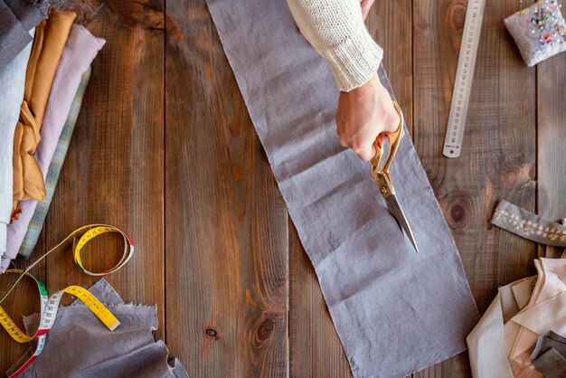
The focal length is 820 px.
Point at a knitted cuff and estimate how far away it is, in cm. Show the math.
Pixel: (353, 60)
Edges: (336, 84), (372, 38)
Span in the image = √((372 − 336)² + (84 − 38)²) = 58 px
Physical span ≈ 7.8 cm
Depth = focal length × physical span ÷ span in the image = 820 × 7.8 ÷ 58 = 110.3 cm
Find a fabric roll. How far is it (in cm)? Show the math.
Pixel: (38, 104)
Edges: (14, 212), (54, 14)
Span in the image = √((54 − 14)² + (212 − 14)²) = 202 px
Physical span ≈ 32.3 cm
Depth = focal length × physical span ÷ span in the image = 820 × 32.3 ÷ 202 = 131.1 cm
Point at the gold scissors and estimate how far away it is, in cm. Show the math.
Pixel: (386, 175)
Edges: (393, 101), (417, 251)
Span in the image = √((417 − 393)² + (251 − 101)²) = 152 px
Physical span ≈ 24.0 cm
Depth = focal length × physical span ÷ span in the image = 820 × 24.0 ÷ 152 = 129.5 cm
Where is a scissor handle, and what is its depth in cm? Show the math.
Pixel: (391, 141)
Edges: (377, 171), (402, 112)
Span in the image = √((402 − 377)² + (171 − 112)²) = 64 px
Physical span ≈ 9.5 cm
Depth = focal length × physical span ÷ span in the image = 820 × 9.5 ÷ 64 = 121.7 cm
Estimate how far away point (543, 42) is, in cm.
133.2
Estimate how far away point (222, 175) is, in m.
1.387
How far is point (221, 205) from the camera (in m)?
1.383
